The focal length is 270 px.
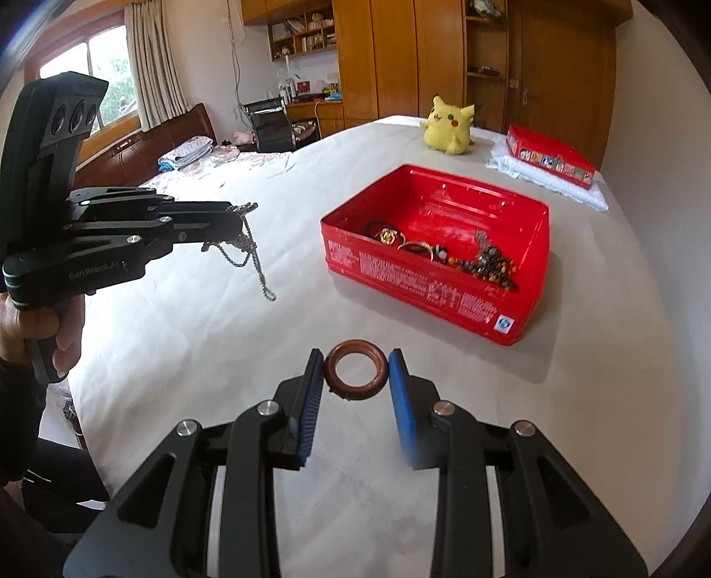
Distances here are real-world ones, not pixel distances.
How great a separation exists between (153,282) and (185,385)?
0.225 m

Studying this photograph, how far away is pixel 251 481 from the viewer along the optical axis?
0.049 m

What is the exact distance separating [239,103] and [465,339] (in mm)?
3246

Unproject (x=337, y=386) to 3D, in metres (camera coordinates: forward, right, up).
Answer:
(0.111, -0.008, -0.040)

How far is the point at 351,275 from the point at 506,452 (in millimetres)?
273

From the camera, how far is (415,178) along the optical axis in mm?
425

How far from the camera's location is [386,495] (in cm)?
16.0

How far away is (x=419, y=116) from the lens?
1.836 m

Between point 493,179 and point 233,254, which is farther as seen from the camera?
point 493,179

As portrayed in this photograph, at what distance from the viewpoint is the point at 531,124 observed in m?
1.763

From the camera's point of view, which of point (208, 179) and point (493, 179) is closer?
point (493, 179)

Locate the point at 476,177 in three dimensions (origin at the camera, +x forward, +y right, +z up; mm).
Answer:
(530, 268, 255)

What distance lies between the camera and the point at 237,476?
5.0 centimetres

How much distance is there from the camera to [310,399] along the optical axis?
0.089 meters

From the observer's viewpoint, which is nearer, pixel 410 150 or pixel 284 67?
pixel 410 150

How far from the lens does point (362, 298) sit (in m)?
0.304

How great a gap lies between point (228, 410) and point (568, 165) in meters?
0.841

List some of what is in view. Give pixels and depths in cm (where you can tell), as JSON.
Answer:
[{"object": "red box lid", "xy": [551, 156], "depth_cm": 49.8}, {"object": "yellow Pikachu plush", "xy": [449, 127], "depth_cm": 57.3}, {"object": "open red tin box", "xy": [525, 311], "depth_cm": 20.5}, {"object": "silver chain necklace", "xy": [249, 254]}, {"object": "brown wooden ring", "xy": [354, 370]}]
